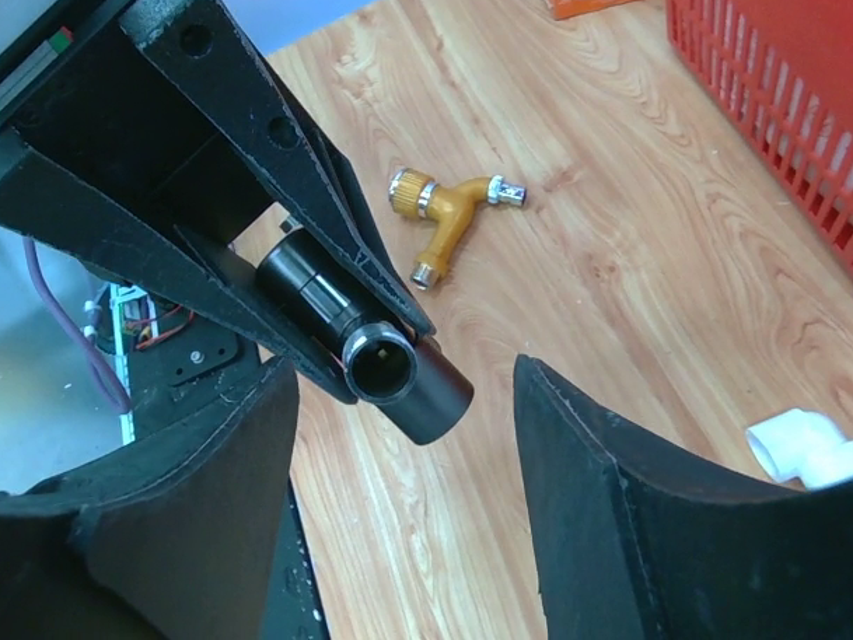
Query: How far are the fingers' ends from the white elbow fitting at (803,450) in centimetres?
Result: 29.7
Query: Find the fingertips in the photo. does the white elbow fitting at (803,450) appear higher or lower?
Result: lower
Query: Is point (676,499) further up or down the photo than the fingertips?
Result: down
